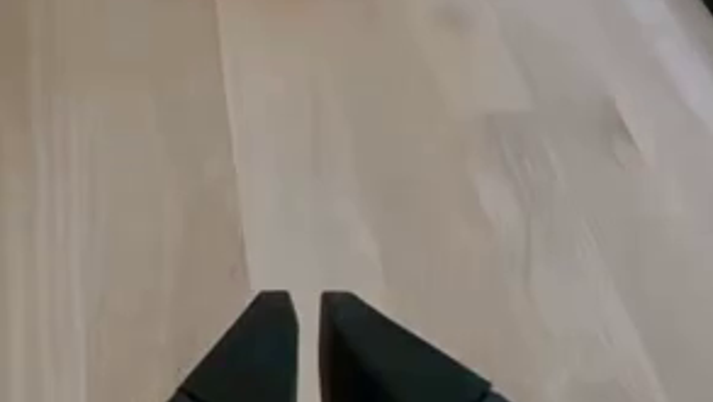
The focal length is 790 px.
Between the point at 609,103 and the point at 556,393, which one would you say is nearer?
the point at 556,393

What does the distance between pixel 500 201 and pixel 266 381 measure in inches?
9.07

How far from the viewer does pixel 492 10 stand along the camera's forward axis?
37.8 centimetres

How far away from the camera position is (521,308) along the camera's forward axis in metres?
0.269

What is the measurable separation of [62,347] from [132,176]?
62mm

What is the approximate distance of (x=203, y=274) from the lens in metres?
0.224

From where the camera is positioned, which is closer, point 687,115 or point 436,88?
point 436,88

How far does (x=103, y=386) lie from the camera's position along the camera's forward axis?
19.1 centimetres

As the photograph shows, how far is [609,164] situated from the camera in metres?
0.340

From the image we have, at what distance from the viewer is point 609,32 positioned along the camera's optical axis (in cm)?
41.0

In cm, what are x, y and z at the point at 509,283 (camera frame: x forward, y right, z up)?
(27.3, 4.9, -2.7)

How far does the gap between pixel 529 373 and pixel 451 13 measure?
0.177 meters

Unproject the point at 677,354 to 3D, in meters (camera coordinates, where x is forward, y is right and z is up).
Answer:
(0.286, 0.107, -0.052)

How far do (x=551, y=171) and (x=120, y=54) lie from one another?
170mm

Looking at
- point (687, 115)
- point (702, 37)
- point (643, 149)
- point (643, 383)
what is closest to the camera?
point (643, 383)

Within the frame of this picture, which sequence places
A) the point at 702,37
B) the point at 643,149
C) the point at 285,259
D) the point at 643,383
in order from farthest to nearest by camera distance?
the point at 702,37 > the point at 643,149 > the point at 643,383 > the point at 285,259

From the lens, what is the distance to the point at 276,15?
312 millimetres

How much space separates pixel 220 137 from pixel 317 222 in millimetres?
43

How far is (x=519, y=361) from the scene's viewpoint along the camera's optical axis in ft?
0.834

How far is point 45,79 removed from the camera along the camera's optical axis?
24.2 centimetres

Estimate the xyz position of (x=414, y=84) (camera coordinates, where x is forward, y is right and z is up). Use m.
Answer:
(0.320, 0.022, 0.047)

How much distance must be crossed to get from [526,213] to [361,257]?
0.076 m
